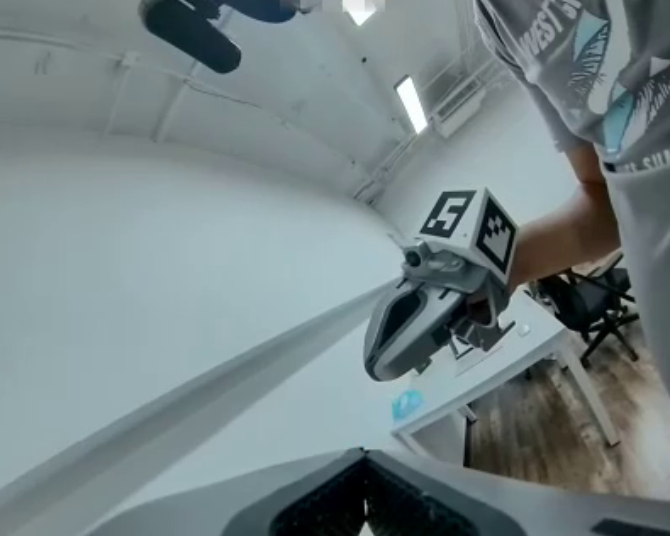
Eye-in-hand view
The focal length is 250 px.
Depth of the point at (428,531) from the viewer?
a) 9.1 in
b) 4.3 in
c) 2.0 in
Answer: c)
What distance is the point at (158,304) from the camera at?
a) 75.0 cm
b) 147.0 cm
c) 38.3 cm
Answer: a)
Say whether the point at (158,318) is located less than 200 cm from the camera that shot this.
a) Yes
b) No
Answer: a)
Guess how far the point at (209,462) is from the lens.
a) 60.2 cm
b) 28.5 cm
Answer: a)
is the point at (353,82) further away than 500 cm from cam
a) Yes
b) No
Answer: b)
